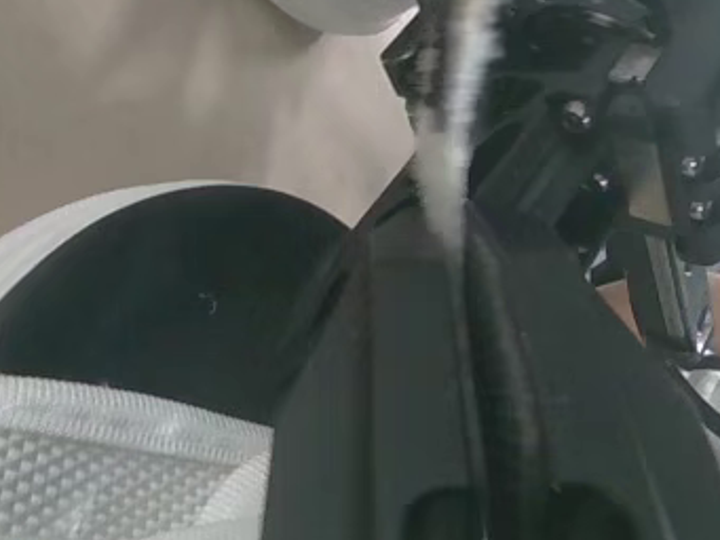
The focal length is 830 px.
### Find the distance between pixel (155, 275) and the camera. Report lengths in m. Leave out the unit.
0.119

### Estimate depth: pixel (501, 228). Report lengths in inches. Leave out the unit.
3.5

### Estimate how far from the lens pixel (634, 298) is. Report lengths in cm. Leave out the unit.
15.7

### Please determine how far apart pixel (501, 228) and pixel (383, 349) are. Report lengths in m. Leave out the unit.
0.028

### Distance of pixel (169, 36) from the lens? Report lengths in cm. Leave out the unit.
16.1

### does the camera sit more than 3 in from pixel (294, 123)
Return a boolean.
True

